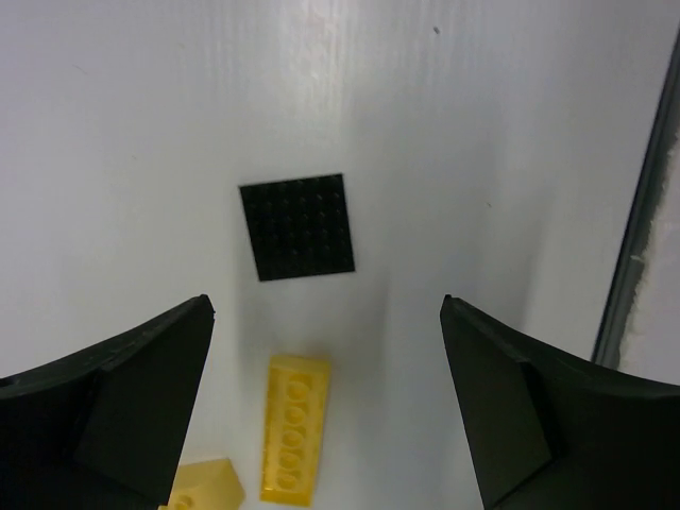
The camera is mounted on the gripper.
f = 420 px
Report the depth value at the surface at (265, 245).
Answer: Approximately 19.9 centimetres
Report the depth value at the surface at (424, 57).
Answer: Approximately 16.8 centimetres
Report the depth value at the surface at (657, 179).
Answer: Approximately 17.8 centimetres
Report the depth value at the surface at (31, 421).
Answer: Approximately 6.4 centimetres
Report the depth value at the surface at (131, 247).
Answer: Approximately 20.3 centimetres
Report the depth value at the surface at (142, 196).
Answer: Approximately 19.4 centimetres
